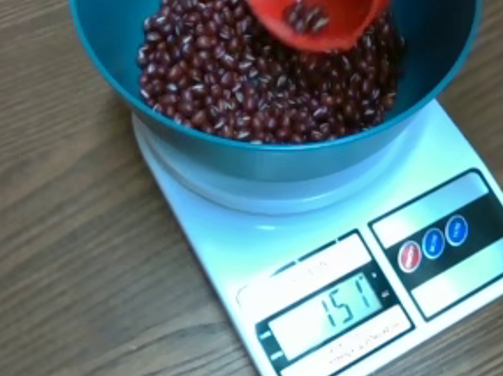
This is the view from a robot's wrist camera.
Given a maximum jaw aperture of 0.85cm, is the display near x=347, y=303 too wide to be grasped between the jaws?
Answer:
Yep
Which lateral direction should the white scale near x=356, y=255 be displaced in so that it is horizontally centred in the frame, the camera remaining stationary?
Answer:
left
